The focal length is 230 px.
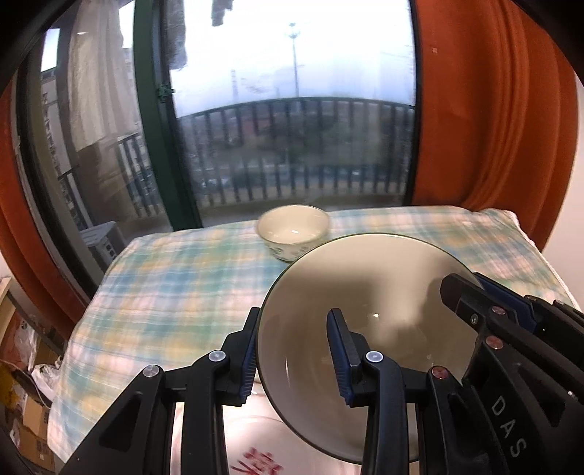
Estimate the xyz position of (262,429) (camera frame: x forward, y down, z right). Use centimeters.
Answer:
(16.7, 16.8, -3.1)

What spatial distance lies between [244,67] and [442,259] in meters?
0.61

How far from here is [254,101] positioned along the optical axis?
1.581ft

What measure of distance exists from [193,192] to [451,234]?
733 millimetres

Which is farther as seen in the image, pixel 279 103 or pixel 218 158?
pixel 218 158

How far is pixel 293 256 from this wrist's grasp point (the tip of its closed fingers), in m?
0.22

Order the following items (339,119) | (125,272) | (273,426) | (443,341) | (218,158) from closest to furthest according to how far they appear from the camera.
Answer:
(443,341) → (273,426) → (125,272) → (339,119) → (218,158)

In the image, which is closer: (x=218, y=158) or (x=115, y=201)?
(x=218, y=158)

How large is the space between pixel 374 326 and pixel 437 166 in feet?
1.70

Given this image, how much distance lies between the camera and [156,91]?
0.37 m

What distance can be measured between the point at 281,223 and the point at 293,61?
43.3 centimetres

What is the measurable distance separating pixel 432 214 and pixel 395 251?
0.46 m

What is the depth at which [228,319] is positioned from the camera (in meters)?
0.30

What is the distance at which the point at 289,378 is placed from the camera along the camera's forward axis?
3.85 inches

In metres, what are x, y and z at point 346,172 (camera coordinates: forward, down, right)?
(0.632, -0.250, 0.156)

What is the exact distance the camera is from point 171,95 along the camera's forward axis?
0.43 meters

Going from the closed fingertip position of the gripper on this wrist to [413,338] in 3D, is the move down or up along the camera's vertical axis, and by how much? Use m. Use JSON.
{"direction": "down", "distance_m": 0.021}

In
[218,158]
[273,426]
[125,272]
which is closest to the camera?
[273,426]

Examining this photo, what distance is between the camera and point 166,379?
64 millimetres

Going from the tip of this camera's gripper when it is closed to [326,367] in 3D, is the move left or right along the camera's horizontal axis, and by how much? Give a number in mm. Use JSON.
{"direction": "right", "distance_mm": 20}

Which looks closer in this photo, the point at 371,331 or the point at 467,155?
the point at 371,331

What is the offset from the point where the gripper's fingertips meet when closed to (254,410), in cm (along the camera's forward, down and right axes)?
(4.5, 11.4, -3.9)

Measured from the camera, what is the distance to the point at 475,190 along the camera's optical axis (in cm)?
42.9

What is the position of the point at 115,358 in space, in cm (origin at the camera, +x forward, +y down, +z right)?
(23.6, 16.0, -27.8)

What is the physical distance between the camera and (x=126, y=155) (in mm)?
633

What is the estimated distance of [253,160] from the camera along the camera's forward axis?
1.951 feet

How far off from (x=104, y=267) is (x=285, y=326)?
1571 mm
